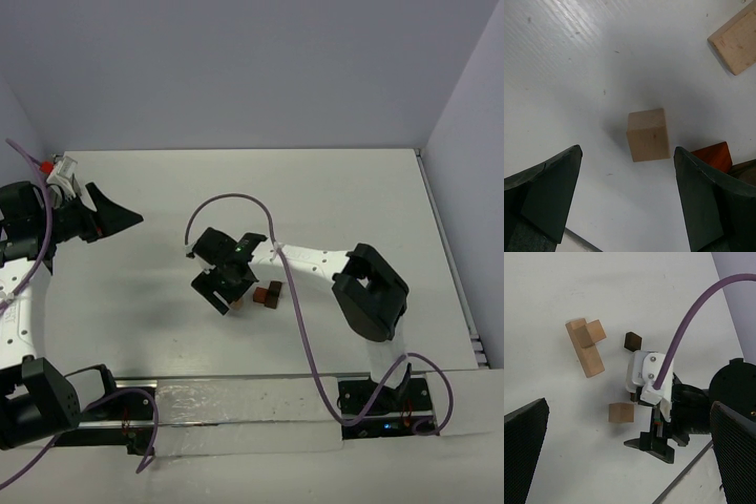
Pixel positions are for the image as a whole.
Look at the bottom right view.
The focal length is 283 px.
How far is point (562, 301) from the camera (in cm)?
43.7
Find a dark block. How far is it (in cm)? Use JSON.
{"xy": [631, 341], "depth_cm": 51.4}
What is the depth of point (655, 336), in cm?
58.6
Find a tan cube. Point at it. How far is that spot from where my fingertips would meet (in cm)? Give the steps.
Where the fingertips would meet: pixel (627, 404), depth ≈ 14.9 cm
Tan cube: pixel (619, 412), depth ≈ 44.6 cm
Forward = object depth - fingertip depth = 44.6 - 14.9 = 29.7 cm
Right of the fingertips ≈ -2.4 cm
Down from the fingertips ≈ 4.8 cm
Distance = √(forward² + right² + down²) = √(29.7² + (-2.4)² + 4.8²) = 30.2 cm
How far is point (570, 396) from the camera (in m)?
0.42
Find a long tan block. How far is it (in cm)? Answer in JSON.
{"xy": [587, 343], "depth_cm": 41.8}
